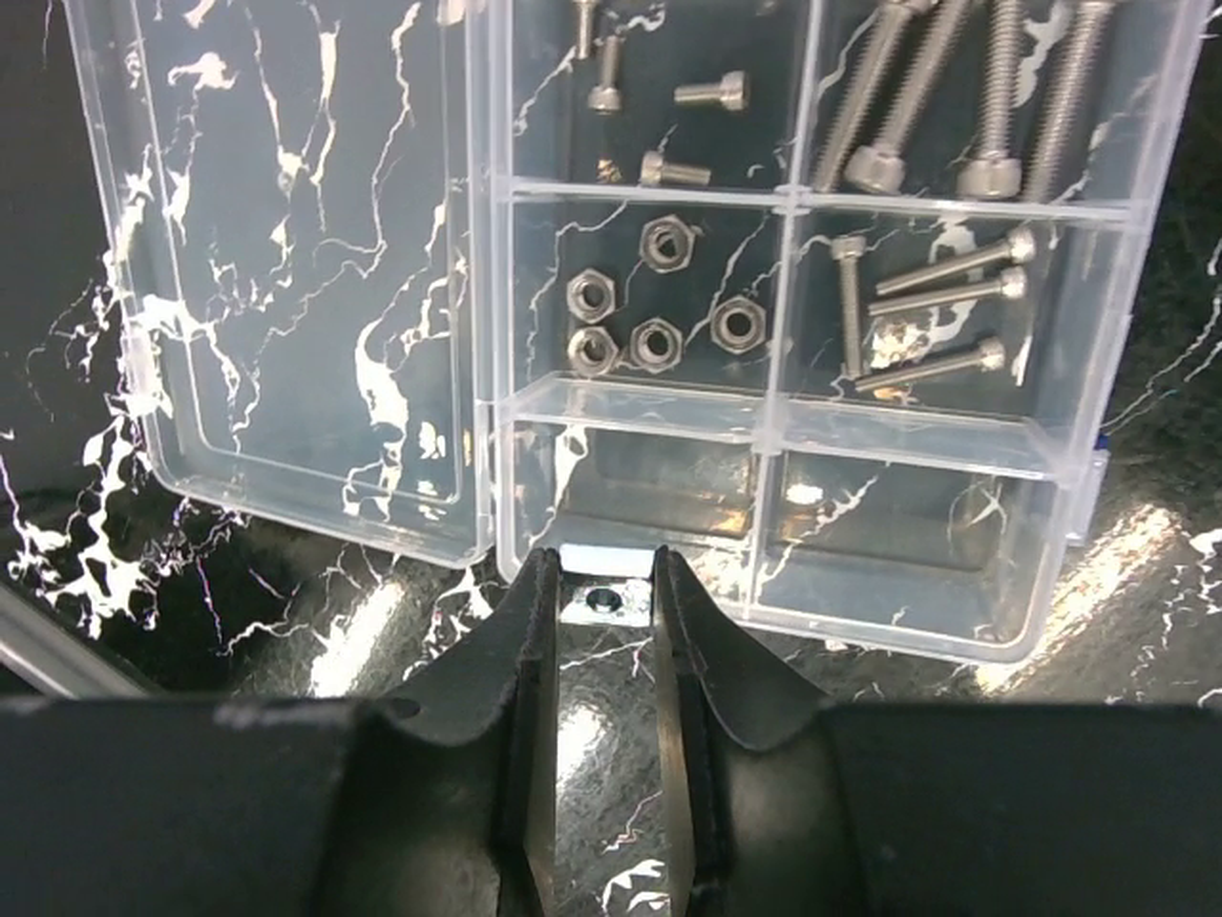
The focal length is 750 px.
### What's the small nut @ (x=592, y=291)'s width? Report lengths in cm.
1.4 centimetres

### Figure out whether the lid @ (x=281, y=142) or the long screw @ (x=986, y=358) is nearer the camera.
the long screw

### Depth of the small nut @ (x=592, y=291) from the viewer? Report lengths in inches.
8.0 inches

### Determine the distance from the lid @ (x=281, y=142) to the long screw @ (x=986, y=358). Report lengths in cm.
20.3 centimetres

